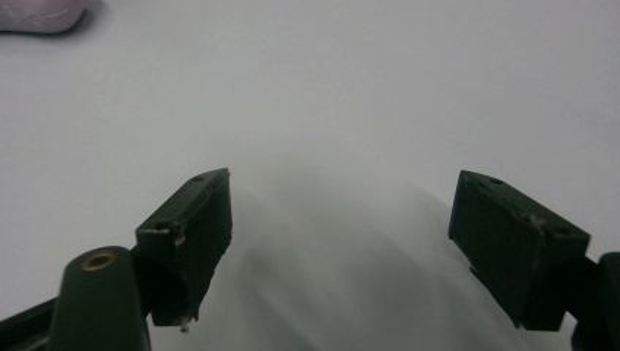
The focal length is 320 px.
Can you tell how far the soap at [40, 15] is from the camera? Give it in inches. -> 6.7 inches.
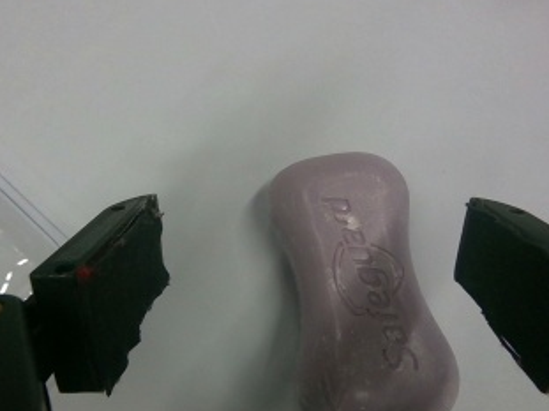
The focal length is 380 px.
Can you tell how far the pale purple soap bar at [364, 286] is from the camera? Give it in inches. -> 4.7 inches.
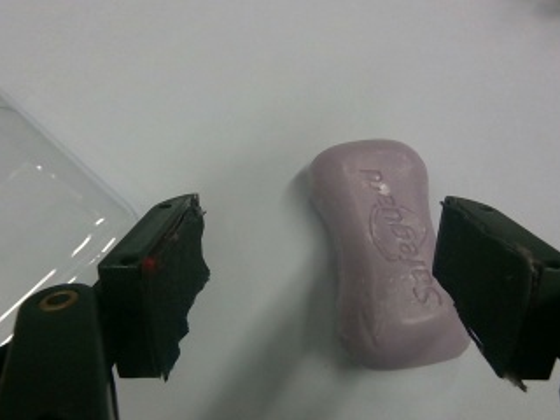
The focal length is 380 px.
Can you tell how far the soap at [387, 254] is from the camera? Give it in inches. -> 5.5 inches.
